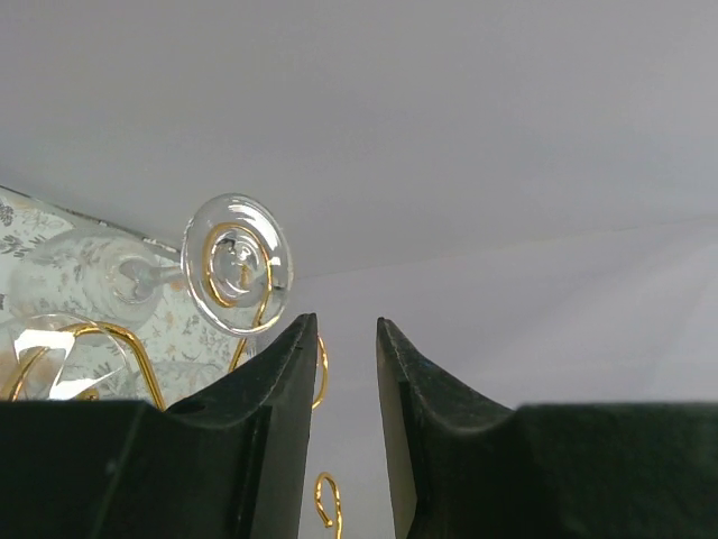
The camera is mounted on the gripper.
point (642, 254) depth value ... 0.79 meters
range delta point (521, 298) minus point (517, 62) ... 0.46 meters
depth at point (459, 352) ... 0.84 meters
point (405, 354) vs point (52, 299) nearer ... point (405, 354)
